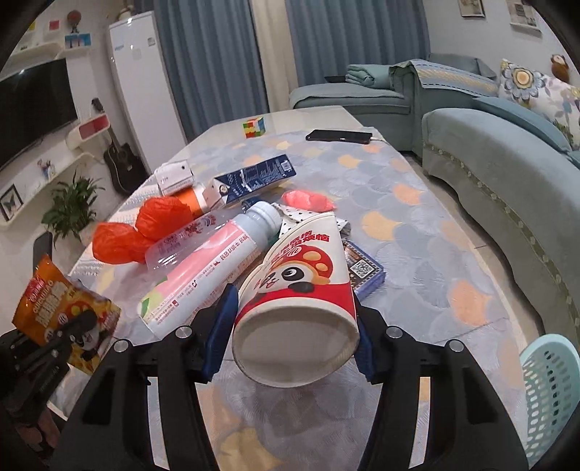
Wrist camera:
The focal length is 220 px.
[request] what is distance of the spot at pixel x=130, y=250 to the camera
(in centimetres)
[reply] Roughly 21.8 cm.
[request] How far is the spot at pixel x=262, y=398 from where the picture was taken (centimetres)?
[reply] It's roughly 13.4 cm from the lens.
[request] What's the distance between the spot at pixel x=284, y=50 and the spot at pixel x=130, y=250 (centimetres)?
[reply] ~228.0 cm
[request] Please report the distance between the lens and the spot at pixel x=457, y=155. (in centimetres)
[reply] 74.3 cm or so.
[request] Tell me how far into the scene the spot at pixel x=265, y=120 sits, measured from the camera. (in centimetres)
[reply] Close to 89.5 cm.
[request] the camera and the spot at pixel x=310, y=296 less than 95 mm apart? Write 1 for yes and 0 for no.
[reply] 1
